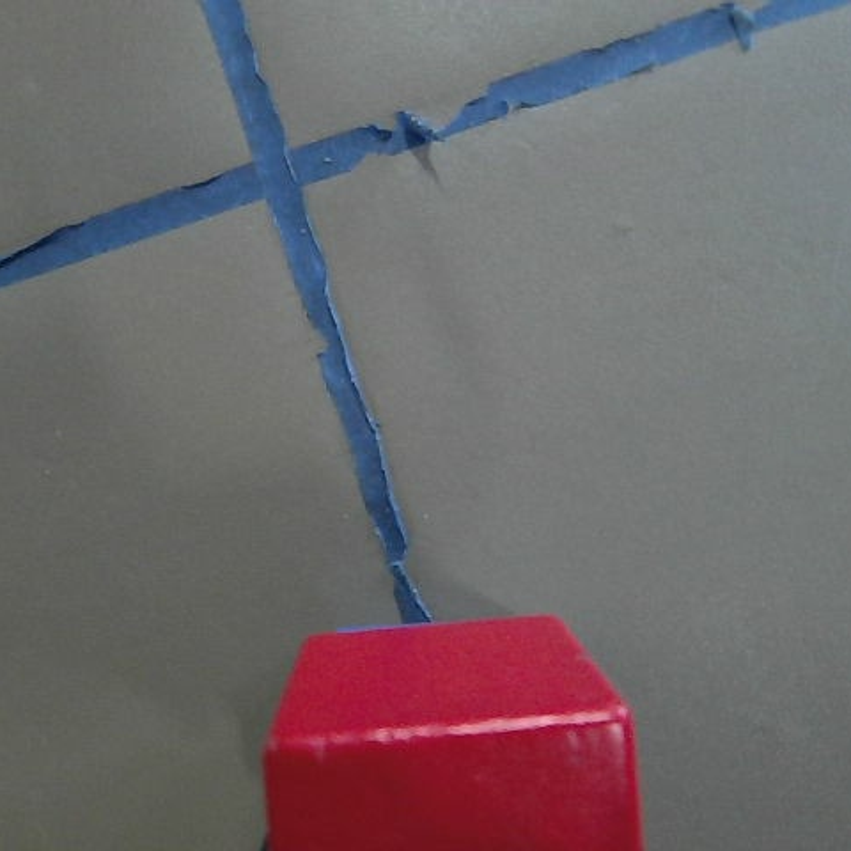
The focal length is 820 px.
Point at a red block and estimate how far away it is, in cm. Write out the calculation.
Pixel: (438, 736)
Edge pixels: (270, 733), (632, 733)
Size in pixels = 632 - 270 = 362 px
Physical size ≈ 5.3 cm
Distance from the camera = focal length * physical size / size in pixels = 820 * 5.3 / 362 = 12.0 cm
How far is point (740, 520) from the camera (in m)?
0.212
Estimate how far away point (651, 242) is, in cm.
21.3
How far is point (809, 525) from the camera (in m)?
0.211
